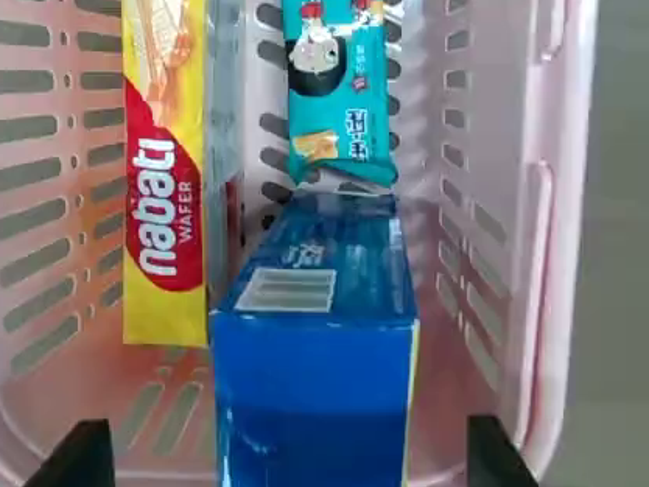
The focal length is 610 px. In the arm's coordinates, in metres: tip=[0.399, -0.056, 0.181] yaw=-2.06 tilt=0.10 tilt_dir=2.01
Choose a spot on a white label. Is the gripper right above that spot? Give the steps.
White label: at (287, 290)
Spot straight below the gripper: (297, 415)
Error right in the image ≈ -0.004 m
Error up in the image ≈ 0.027 m
Image right, in the arm's axes = (cos(yaw), sin(yaw)) = (cos(-2.06), sin(-2.06)) = (-0.470, -0.883)
Image up, in the arm's axes = (-sin(yaw), cos(yaw)) = (0.883, -0.470)
Move = error right × image right + error up × image up = -0.004 × (-0.470, -0.883) + 0.027 × (0.883, -0.470) = (0.026, -0.009) m
Goal = tip + move = (0.399, -0.056) + (0.026, -0.009) = (0.425, -0.065) m
Length of the move = √(0.026² + (-0.009)²) = 0.028 m
Lined up (within 0.02 m)? 0.028 ≥ 0.02, so no
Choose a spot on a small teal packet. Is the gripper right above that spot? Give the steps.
Small teal packet: at (336, 50)
Spot straight below the gripper: (297, 415)
Error right in the image ≈ 0.004 m
Error up in the image ≈ 0.101 m
Image right, in the arm's axes = (cos(yaw), sin(yaw)) = (cos(-2.06), sin(-2.06)) = (-0.470, -0.883)
Image up, in the arm's axes = (-sin(yaw), cos(yaw)) = (0.883, -0.470)
Move = error right × image right + error up × image up = 0.004 × (-0.470, -0.883) + 0.101 × (0.883, -0.470) = (0.087, -0.051) m
Goal = tip + move = (0.399, -0.056) + (0.087, -0.051) = (0.486, -0.107) m
Length of the move = √(0.087² + (-0.051)²) = 0.101 m
Lined up (within 0.02 m)? 0.101 ≥ 0.02, so no
